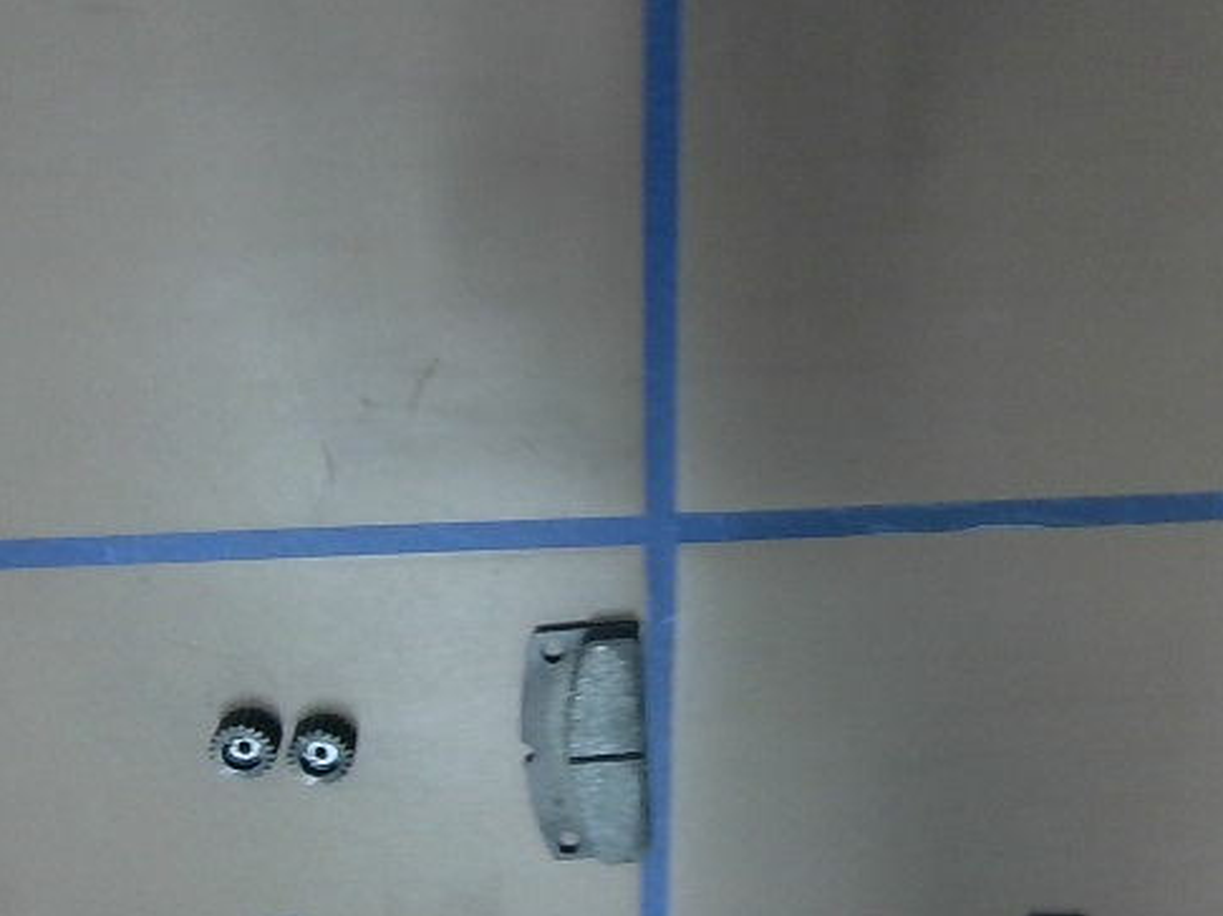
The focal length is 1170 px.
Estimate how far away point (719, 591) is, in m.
0.38
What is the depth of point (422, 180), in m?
0.33
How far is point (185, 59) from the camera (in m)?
0.32
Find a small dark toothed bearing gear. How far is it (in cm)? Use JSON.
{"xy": [243, 745], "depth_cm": 39.3}
